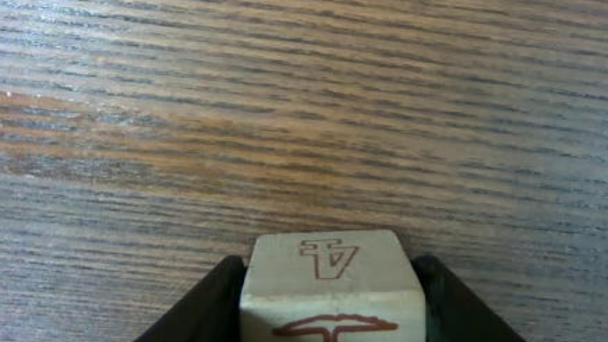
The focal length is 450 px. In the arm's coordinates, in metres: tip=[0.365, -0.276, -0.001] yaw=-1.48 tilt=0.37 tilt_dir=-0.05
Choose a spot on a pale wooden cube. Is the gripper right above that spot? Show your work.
Pale wooden cube: pixel (331, 298)
Where the gripper would land: (329, 279)
Offset right in the picture ≈ 0.000 m
Offset up in the picture ≈ 0.006 m (measured in the arm's xy plane; from this camera angle, the point appears below the landing spot)
Picture right, in the arm's axes = (cos(yaw), sin(yaw)) = (cos(-1.48), sin(-1.48)) = (0.091, -0.996)
Picture up, in the arm's axes = (-sin(yaw), cos(yaw)) = (0.996, 0.091)
Move = offset right × picture right + offset up × picture up = 0.000 × (0.091, -0.996) + 0.006 × (0.996, 0.091) = (0.006, 0.001) m
New position = tip + move = (0.365, -0.276) + (0.006, 0.001) = (0.371, -0.275) m
Length of the move = √(0.006² + 0.001²) = 0.006 m
Lined up (within 0.02 m)? 0.006 < 0.02, so yes
